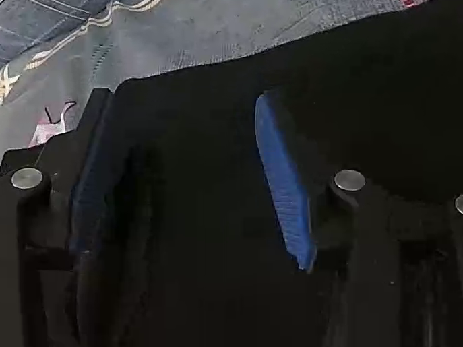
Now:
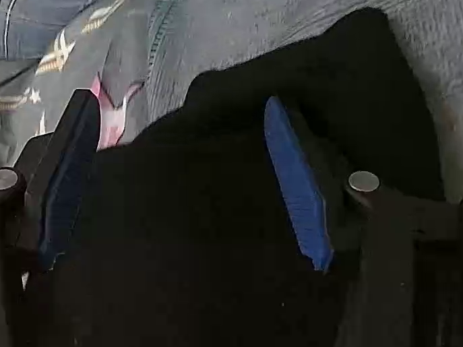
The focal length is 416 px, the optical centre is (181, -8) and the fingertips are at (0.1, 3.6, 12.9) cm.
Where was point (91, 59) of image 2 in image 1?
[33, 90]
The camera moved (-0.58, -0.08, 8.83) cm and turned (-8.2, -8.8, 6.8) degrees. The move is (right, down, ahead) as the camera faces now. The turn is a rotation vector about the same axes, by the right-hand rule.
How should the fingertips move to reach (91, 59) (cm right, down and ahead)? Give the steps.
Same point in image 1: (33, 90)
Lens distortion: too large to triangulate
Depth ≈ 34.9 cm
Right of the camera ≈ -7.7 cm
Down from the camera ≈ 5.8 cm
Offset = (right, down, depth) - fingertips = (-7.7, 5.8, 34.9) - (0.1, 3.6, 12.9) = (-7.8, 2.2, 22.0) cm
If I closed now, would that point be between the fingertips? no
